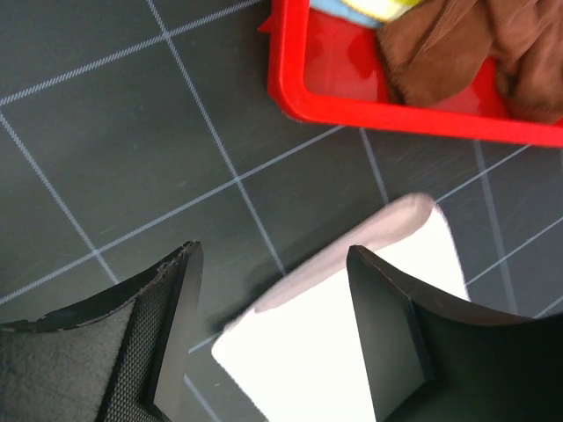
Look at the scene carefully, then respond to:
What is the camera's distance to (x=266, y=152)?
0.256 metres

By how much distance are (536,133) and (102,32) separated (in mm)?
290

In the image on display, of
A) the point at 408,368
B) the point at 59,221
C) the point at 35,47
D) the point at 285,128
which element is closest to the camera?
the point at 408,368

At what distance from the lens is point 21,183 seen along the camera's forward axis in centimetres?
20.9

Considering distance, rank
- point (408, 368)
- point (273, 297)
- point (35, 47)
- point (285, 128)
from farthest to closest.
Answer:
point (273, 297), point (285, 128), point (35, 47), point (408, 368)

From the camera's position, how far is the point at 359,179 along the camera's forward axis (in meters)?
0.287

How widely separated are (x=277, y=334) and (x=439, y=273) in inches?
6.18

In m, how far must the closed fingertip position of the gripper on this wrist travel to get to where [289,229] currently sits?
0.126

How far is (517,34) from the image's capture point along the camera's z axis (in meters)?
0.239

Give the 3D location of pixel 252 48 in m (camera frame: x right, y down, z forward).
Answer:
(-0.021, -0.113, 0.237)

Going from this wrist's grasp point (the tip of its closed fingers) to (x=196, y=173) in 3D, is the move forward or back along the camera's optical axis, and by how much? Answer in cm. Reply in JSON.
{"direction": "forward", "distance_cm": 9.3}

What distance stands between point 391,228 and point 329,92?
124mm

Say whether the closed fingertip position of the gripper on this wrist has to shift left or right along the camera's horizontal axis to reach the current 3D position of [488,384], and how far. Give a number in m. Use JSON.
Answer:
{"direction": "right", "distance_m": 0.037}

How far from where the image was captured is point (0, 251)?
213 mm

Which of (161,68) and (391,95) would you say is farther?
(391,95)

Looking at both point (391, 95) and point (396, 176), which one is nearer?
point (391, 95)

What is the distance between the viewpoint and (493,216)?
1.136 feet

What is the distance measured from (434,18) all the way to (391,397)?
0.239m

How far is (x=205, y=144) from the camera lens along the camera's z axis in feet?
0.788

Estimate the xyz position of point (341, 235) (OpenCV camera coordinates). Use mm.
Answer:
(50, 19, 292)

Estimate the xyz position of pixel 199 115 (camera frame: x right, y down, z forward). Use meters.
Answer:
(-0.057, -0.066, 0.235)

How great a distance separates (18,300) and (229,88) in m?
0.197

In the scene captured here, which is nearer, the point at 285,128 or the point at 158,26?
the point at 158,26

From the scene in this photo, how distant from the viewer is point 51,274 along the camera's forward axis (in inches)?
8.85

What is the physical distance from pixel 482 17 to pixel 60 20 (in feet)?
0.884

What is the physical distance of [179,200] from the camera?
0.242m

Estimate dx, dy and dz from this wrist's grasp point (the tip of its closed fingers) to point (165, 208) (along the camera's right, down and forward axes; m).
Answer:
(-0.078, -0.021, 0.091)
